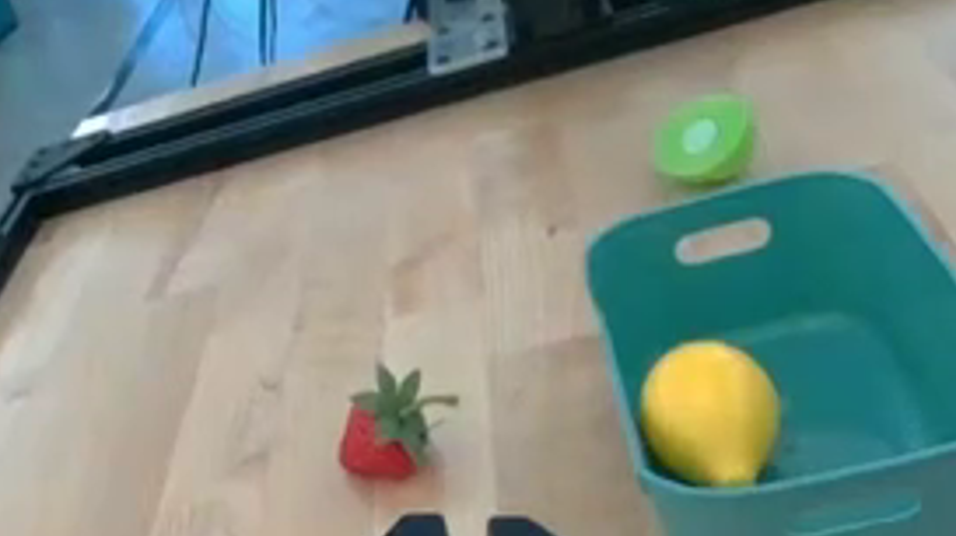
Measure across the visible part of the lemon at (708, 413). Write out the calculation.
Physical size ≈ 4.1 cm
Endpoints: (642, 413), (779, 413)
Apparent size = 779 - 642 = 137 px
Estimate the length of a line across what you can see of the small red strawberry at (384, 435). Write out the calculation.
Physical size ≈ 4.3 cm
Endpoints: (365, 475), (417, 372)
Apparent size = √((417 - 365)² + (475 - 372)²) = 115 px
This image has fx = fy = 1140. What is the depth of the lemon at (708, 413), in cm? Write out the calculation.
Depth = focal length × physical size / apparent size = 1140 × 4.1 / 137 = 34.1 cm
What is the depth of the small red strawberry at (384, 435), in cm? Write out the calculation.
Depth = focal length × physical size / apparent size = 1140 × 4.3 / 115 = 42.6 cm
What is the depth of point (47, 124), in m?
3.629
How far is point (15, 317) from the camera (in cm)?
65.3
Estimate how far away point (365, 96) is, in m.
0.707
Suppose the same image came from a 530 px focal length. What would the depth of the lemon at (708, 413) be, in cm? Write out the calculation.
Depth = focal length × physical size / apparent size = 530 × 4.1 / 137 = 15.9 cm
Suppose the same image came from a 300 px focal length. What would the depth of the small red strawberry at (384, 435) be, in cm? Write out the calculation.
Depth = focal length × physical size / apparent size = 300 × 4.3 / 115 = 11.2 cm
